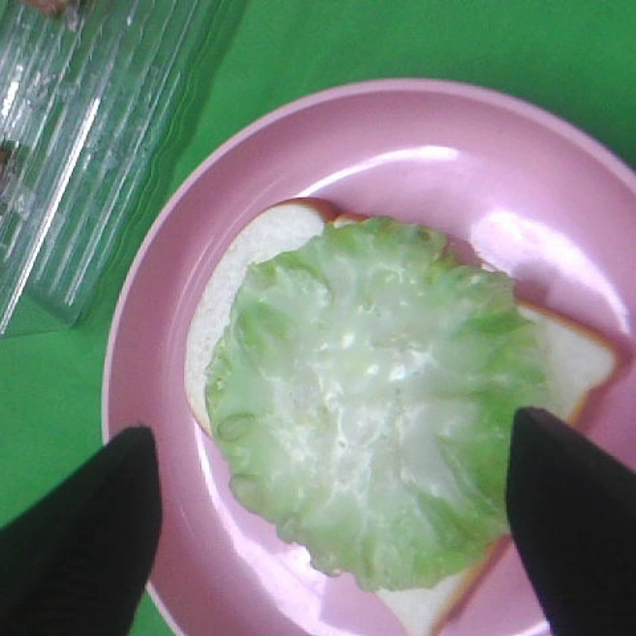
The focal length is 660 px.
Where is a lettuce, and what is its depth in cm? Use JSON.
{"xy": [379, 394], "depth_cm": 21.4}
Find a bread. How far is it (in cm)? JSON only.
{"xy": [558, 355], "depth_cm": 19.5}
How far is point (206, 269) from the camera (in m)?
0.258
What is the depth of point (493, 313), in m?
0.200
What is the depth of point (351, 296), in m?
0.220
